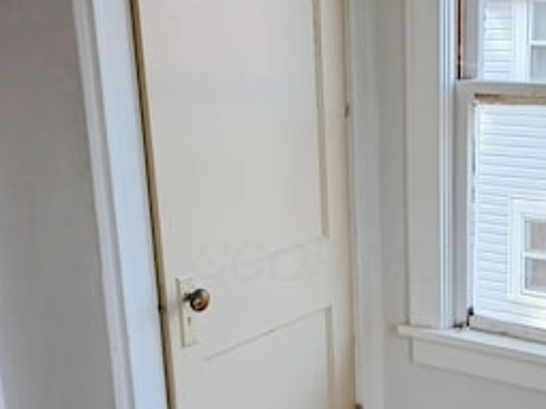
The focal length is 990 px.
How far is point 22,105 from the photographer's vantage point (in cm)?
224

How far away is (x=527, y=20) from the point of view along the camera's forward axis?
2468 mm

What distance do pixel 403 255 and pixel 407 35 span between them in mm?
617

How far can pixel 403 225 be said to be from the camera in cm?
278

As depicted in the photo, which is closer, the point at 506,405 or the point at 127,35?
the point at 127,35

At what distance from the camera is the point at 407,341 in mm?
2835

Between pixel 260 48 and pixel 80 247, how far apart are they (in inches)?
25.8

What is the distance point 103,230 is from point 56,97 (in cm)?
30

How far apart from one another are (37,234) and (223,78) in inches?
22.1

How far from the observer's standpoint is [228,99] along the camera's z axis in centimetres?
237

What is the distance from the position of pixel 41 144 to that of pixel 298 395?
99 cm

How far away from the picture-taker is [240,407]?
252 centimetres

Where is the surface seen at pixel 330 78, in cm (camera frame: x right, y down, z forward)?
(15, -33, 263)

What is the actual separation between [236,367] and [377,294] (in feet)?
1.84

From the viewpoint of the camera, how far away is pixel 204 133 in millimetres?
2317

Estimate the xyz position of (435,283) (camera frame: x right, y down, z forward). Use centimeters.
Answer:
(46, 22, 273)

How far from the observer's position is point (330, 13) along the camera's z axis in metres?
2.61

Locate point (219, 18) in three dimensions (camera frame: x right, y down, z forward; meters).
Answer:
(-0.12, -0.43, 2.32)

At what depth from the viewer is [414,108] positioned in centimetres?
267
